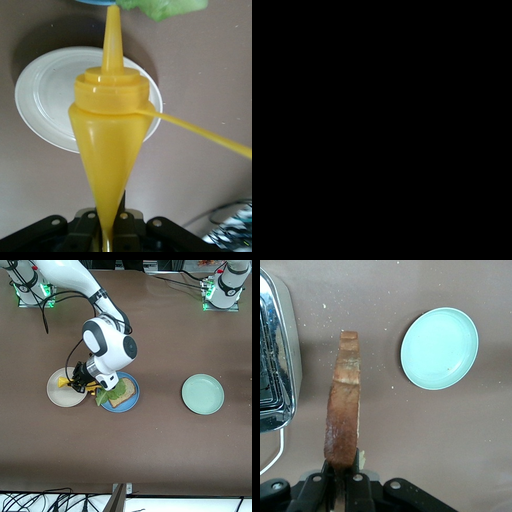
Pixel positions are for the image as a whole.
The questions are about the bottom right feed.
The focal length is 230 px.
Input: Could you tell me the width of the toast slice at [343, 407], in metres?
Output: 0.019 metres, roughly.
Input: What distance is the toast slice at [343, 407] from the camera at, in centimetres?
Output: I'd say 13.1 centimetres.
